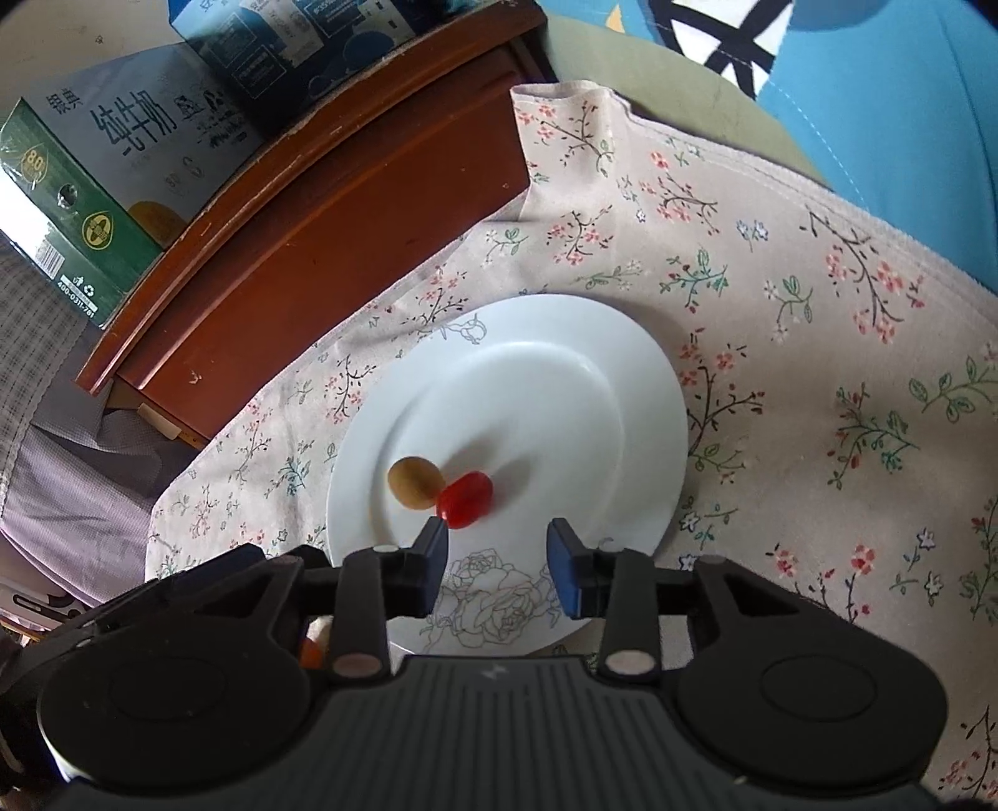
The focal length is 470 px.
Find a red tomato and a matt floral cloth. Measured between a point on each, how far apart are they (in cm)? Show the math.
Red tomato: pixel (462, 502), depth ≈ 21.6 cm
Matt floral cloth: pixel (833, 356), depth ≈ 15.4 cm
Offset across the image ≈ 16.9 cm
Depth offset = 21.6 - 15.4 = 6.2 cm
Straight-line distance = sqrt(offset across the image^2 + depth offset^2) = sqrt(16.9^2 + 6.2^2) = 18.0 cm
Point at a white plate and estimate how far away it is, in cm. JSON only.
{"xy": [552, 395], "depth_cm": 23.9}
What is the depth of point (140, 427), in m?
0.505
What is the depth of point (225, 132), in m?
0.382
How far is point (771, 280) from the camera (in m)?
0.181
